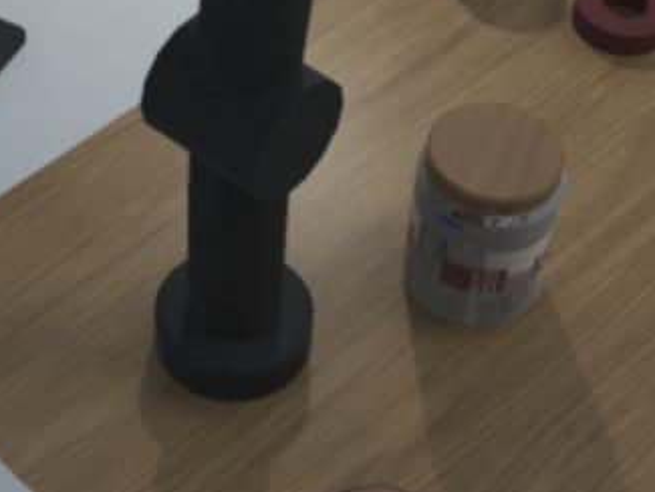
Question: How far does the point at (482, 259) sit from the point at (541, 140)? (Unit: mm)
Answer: Roughly 75 millimeters.

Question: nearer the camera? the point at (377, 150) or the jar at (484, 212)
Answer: The jar at (484, 212).

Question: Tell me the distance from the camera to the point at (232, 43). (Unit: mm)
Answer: Roughly 849 millimeters.

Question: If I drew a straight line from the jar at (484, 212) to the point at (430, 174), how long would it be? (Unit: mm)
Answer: Roughly 38 millimeters.

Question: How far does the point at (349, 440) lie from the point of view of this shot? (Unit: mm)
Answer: Roughly 1024 millimeters.

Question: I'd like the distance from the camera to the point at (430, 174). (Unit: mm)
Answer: Roughly 1014 millimeters.

